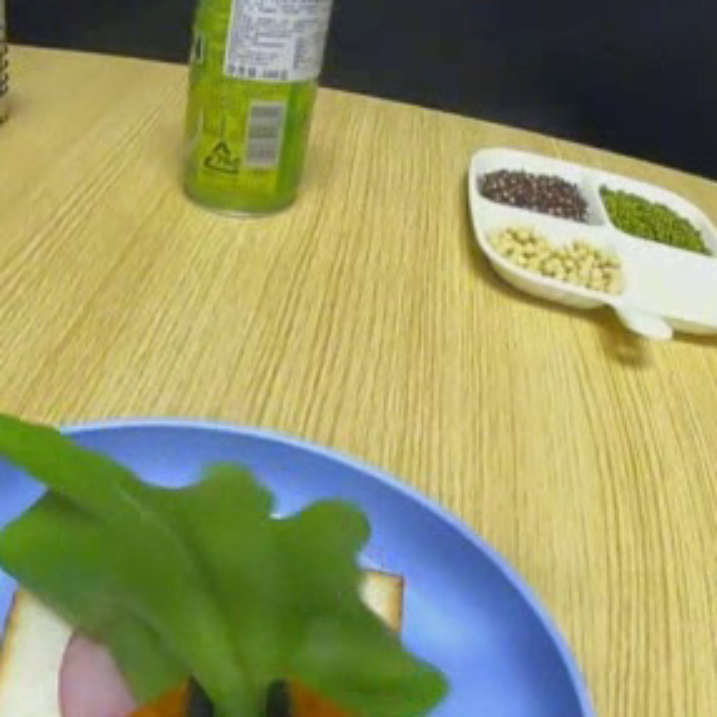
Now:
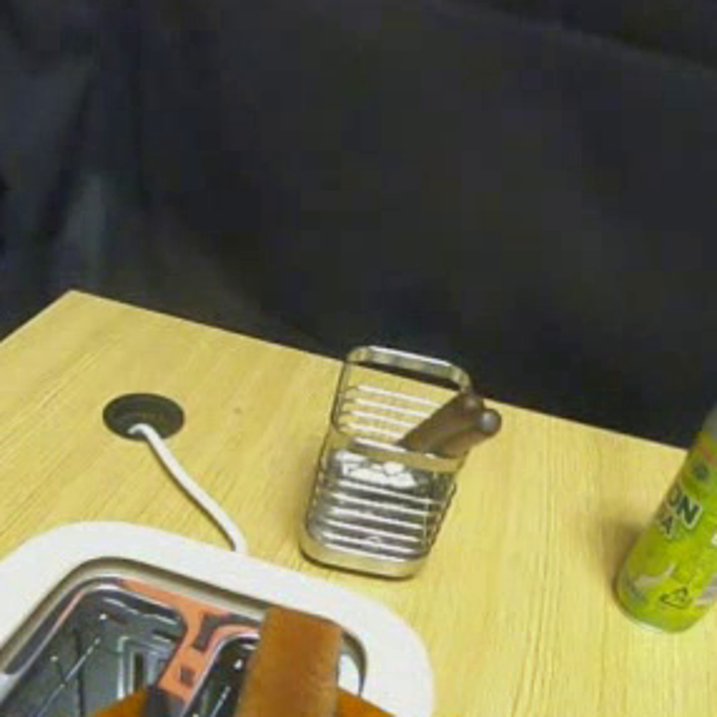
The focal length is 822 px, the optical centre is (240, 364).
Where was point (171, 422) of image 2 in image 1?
out of view
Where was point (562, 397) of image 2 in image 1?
hidden
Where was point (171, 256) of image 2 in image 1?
out of view
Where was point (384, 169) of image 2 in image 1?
out of view
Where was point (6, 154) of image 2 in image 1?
out of view
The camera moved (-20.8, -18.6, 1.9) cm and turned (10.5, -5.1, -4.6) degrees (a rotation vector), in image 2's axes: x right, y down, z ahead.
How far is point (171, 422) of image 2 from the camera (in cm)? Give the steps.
In image 1: out of view, so can't triangulate
Depth ≈ 53.8 cm
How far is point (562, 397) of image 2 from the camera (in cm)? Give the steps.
In image 1: hidden, so can't triangulate
Depth ≈ 70.3 cm
